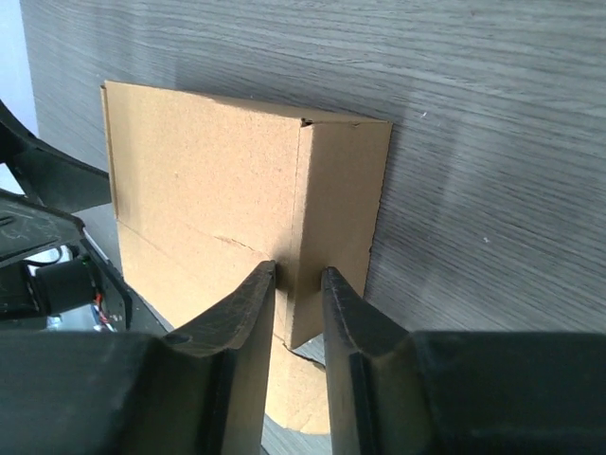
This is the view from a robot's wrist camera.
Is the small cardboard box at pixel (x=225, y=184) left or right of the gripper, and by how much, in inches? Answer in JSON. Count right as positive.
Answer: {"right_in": -1.2}
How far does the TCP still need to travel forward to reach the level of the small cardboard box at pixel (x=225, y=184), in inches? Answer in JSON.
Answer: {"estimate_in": 1.3}
